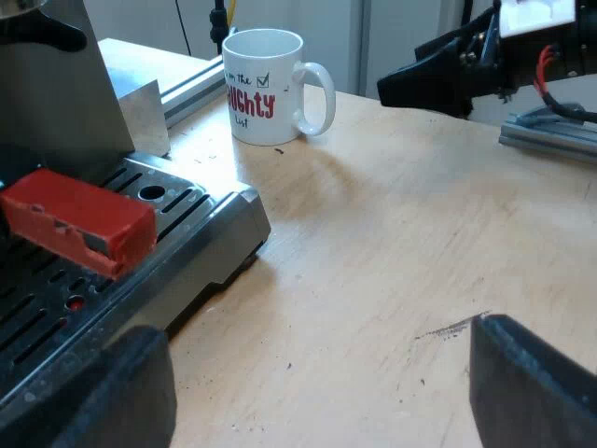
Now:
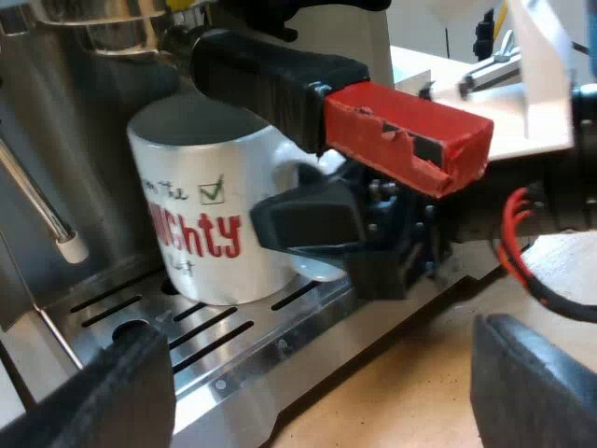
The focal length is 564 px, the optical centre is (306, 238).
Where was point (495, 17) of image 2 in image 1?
[226, 5]
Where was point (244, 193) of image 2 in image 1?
out of view
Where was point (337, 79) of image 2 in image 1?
[9, 174]
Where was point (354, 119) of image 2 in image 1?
[29, 215]
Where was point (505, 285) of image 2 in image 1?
[248, 280]
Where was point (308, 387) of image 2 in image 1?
hidden
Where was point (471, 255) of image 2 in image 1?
[211, 263]
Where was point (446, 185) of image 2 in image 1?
[118, 268]
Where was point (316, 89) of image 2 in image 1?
out of view
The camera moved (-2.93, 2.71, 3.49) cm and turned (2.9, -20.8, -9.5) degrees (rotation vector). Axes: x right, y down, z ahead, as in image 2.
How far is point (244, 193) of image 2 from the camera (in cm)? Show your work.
Match in image 1: out of view, so can't triangulate
Estimated depth: about 27.3 cm
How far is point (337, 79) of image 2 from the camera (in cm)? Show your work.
Match in image 1: (9, 174)
Lens distortion: small
Corrected for the turn = (9, 174) rotated by (-2.9, 20.8, 9.5) degrees = (247, 181)
Parallax in y = 181 - 79 = 102 px
Pixels from centre = 181 - 238 = -57 px
Depth = (focal length * move down - pixels from centre * move ahead) / parallax = (564 * 2.71 - (-57) * 3.49) / 102 = (1528.44 - (-198.93)) / 102 = 1727.37 / 102 = 16.9 cm
